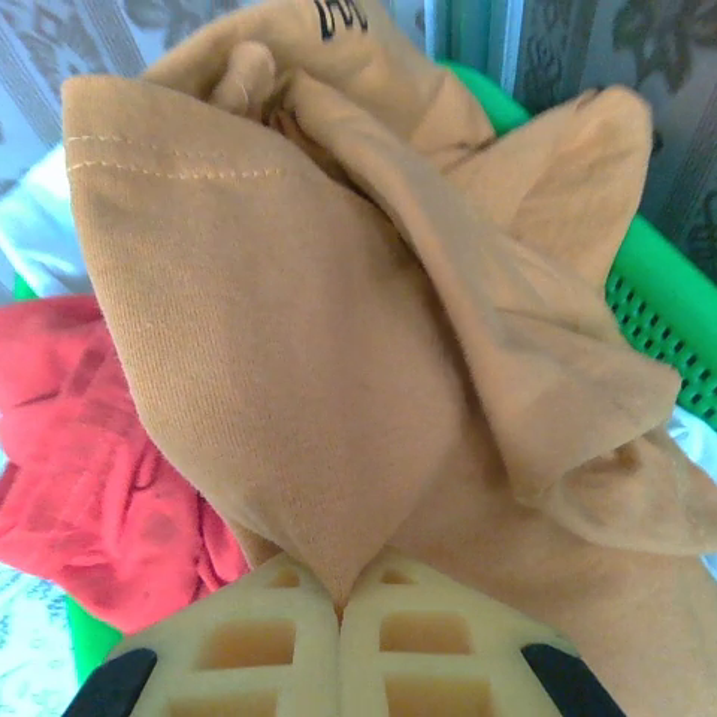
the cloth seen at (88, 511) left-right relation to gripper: left
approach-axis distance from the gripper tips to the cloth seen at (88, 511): 9 cm
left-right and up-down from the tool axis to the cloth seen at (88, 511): left by 8 cm and down by 6 cm
